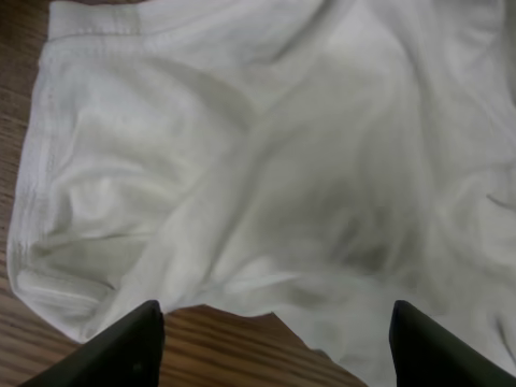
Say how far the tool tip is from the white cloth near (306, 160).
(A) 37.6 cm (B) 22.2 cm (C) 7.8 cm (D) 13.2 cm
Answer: (C) 7.8 cm
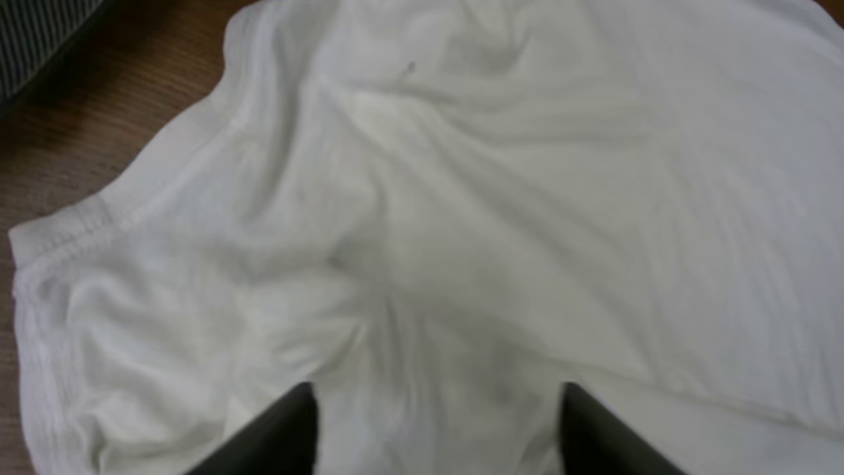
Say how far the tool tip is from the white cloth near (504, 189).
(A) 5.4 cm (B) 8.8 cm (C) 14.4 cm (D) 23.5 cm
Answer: (C) 14.4 cm
